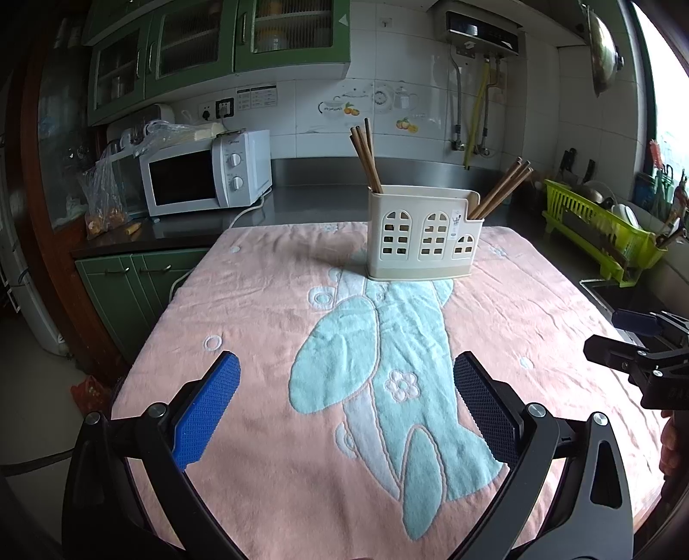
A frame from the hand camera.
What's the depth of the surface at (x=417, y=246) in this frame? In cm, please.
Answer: 40.5 centimetres
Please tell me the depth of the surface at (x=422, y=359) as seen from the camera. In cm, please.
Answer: 29.5 centimetres
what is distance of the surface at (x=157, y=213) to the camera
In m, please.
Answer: 0.777 metres
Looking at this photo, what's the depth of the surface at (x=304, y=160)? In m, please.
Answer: 1.054 metres
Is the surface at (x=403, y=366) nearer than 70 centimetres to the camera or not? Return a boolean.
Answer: true
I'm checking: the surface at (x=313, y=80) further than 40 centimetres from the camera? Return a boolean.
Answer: true
